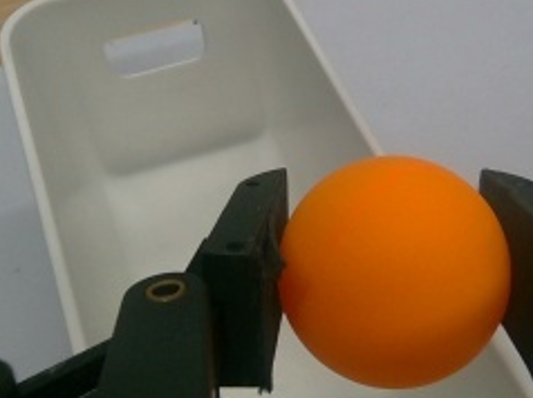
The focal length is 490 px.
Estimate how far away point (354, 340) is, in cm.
8.2
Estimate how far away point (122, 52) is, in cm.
29.5
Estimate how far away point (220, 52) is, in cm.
22.2
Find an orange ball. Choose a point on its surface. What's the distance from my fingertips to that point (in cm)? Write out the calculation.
Where the fingertips would meet: at (377, 212), depth: about 11.2 cm
Orange ball: at (395, 285), depth: about 8.1 cm
Ahead = object depth - fingertip depth = 8.1 - 11.2 = -3.1 cm
Right of the fingertips: about 0.0 cm
Down from the fingertips: about 1.2 cm
Straight-line distance = sqrt(ahead^2 + right^2 + down^2) = sqrt((-3.1)^2 + 0.0^2 + 1.2^2) = 3.3 cm
